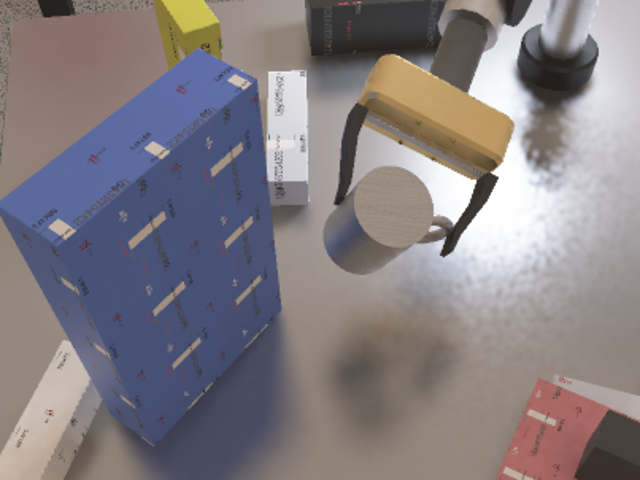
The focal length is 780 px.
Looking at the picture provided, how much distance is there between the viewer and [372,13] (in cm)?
101.6

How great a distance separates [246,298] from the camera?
0.728m

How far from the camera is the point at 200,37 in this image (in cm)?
81.4

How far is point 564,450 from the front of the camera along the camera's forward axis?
67.6cm

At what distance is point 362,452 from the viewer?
0.707 metres

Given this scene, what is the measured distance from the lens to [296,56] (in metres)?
1.056

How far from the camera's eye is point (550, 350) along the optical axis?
77.2cm

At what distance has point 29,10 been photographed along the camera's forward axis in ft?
8.392

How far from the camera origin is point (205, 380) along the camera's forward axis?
73.9 centimetres
